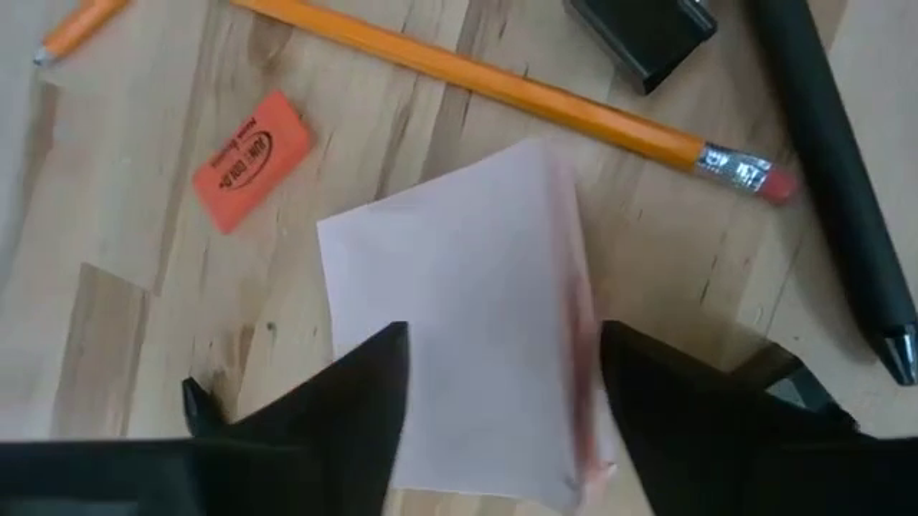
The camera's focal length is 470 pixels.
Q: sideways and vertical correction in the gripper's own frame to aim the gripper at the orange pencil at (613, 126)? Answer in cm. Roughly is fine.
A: right: 2 and up: 5
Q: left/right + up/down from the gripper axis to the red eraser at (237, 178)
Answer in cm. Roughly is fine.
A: left: 8 and up: 3
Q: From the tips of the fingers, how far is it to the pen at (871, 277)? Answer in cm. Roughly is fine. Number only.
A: 7
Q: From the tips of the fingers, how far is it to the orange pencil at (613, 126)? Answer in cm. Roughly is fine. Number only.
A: 6
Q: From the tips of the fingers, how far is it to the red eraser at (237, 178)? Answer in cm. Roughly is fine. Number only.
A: 10
